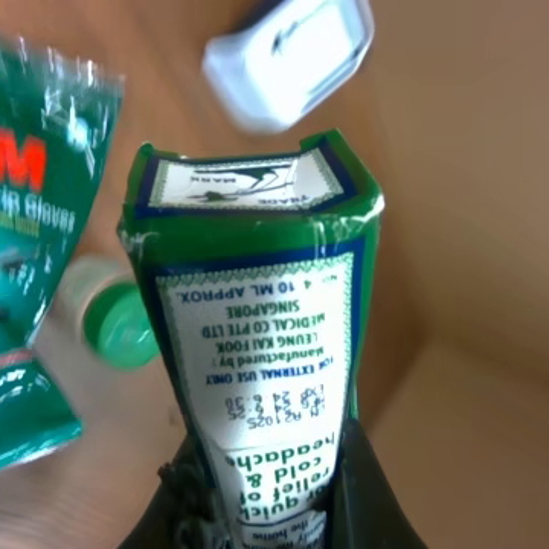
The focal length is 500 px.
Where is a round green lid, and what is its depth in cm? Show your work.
Location: (118, 333)
Endpoints: (103, 290), (131, 368)
Size in pixels = sqrt((131 - 103)^2 + (368 - 290)^2) = 83 px
Real size ≈ 6.2 cm
Depth = focal length * real size / size in pixels = 500 * 6.2 / 83 = 37.3 cm
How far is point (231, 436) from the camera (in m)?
0.063
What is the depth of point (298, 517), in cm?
6.4
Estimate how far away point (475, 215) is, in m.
0.673
